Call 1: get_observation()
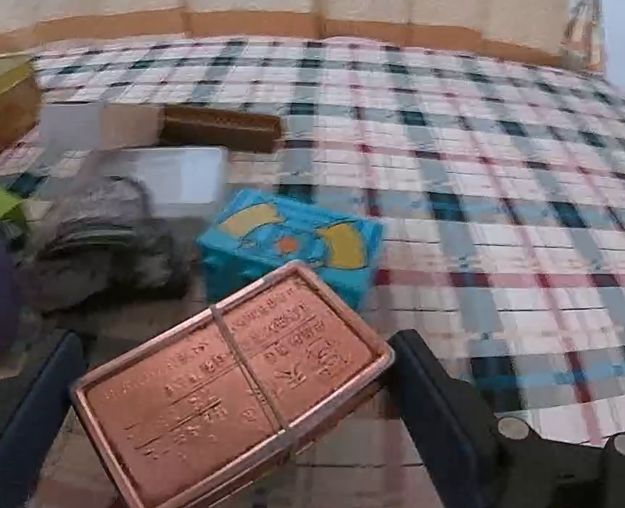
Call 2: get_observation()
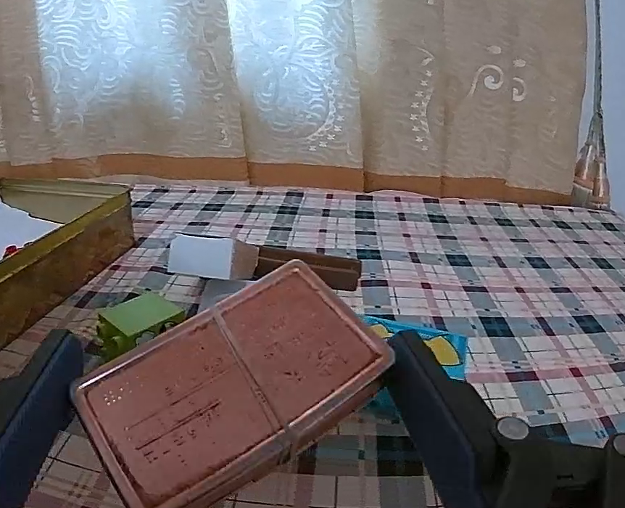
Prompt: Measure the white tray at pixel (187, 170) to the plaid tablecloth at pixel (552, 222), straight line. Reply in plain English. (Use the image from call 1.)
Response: Roughly 0.205 metres.

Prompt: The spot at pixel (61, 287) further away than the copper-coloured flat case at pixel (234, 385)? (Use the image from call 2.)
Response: Yes

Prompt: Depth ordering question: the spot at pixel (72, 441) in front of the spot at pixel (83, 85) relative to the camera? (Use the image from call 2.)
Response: Yes

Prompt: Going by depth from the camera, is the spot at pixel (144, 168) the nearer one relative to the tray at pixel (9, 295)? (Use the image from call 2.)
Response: No

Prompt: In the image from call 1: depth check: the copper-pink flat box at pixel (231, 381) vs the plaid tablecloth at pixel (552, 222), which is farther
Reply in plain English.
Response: It's the plaid tablecloth.

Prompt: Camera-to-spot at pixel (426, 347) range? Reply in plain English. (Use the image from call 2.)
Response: That's 0.107 metres.

